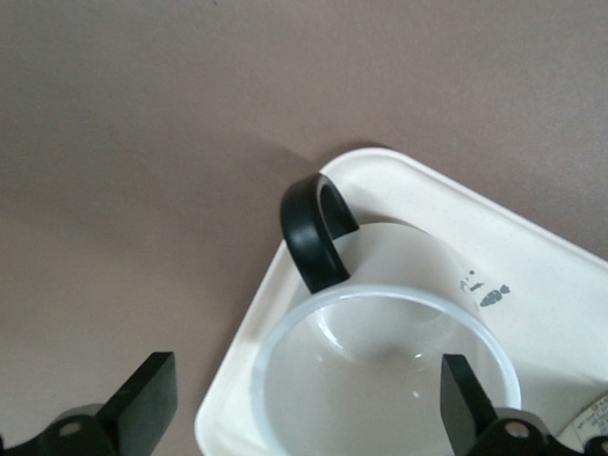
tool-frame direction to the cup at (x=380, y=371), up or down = down
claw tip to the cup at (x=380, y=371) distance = 8 cm
